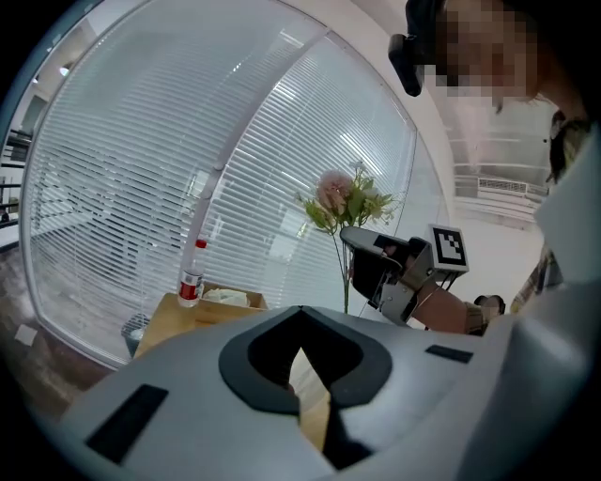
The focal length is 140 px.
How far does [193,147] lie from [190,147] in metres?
0.013

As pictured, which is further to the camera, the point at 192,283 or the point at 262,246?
the point at 262,246

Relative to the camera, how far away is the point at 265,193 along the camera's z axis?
1.626 ft

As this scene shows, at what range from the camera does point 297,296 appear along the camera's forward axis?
25.03 inches

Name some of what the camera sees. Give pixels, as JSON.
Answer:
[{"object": "light wooden table", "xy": [159, 323]}]

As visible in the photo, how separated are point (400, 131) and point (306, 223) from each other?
1085 millimetres

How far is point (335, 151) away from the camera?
0.590m

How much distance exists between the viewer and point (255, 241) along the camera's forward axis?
0.511 meters

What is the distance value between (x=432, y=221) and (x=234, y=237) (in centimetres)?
163.7

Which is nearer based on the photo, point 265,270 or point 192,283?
point 192,283

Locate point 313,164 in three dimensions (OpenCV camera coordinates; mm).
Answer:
(53, -316, 557)

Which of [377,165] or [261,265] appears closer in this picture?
[261,265]

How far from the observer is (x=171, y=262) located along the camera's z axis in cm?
36.9

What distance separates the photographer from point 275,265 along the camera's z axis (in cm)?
56.2

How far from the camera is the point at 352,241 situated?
207mm

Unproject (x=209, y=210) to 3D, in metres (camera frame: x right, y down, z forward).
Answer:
(-0.301, -0.095, 0.419)

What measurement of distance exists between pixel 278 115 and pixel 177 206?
1.614 feet

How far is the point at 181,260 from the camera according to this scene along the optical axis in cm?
38.2
